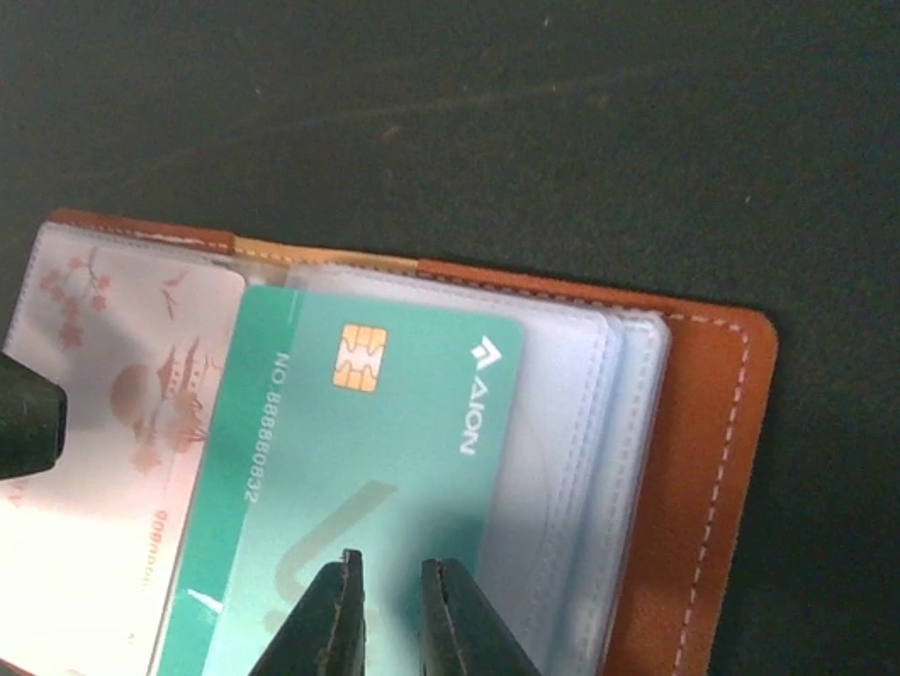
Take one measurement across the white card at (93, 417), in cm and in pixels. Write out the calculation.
True span ≈ 9.3 cm
Edge pixels: (35, 675), (134, 241)
Span in pixels = √((134 - 35)² + (675 - 241)²) = 445 px
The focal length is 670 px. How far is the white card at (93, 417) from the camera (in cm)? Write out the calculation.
Distance from the camera = focal length · true span / span in pixels = 670 · 9.3 / 445 = 14.0 cm
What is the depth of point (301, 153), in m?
0.140
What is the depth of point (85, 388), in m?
0.140
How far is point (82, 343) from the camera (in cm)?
14.3
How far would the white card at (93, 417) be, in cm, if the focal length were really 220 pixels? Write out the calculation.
Distance from the camera = focal length · true span / span in pixels = 220 · 9.3 / 445 = 4.6 cm
